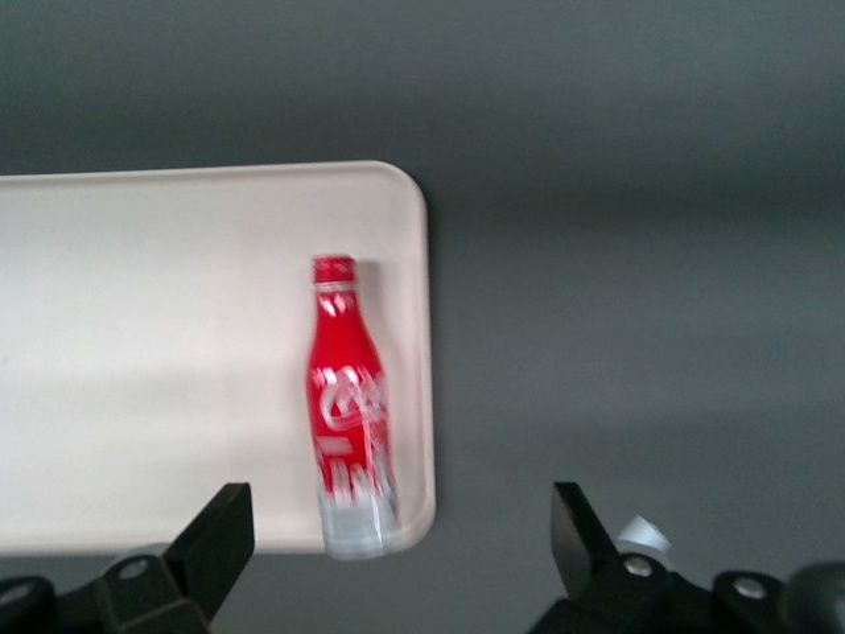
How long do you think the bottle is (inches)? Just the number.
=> 7.8
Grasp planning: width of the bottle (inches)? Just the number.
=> 2.0
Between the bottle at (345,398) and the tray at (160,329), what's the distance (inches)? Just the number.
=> 6.2
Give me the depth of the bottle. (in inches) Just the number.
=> 12.8
